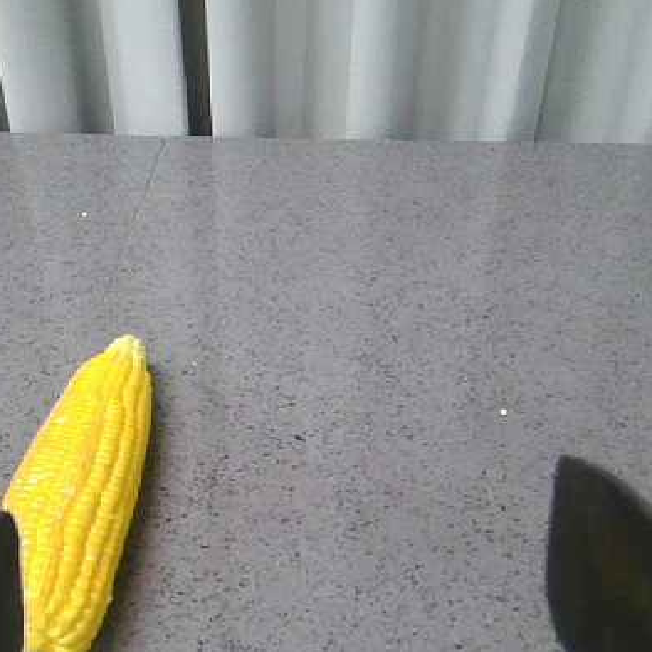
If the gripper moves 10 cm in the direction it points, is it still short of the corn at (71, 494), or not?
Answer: Yes.
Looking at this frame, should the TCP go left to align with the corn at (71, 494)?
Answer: Yes.
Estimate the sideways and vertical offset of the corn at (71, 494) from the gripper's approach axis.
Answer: Left 8.2 cm / down 10.2 cm.
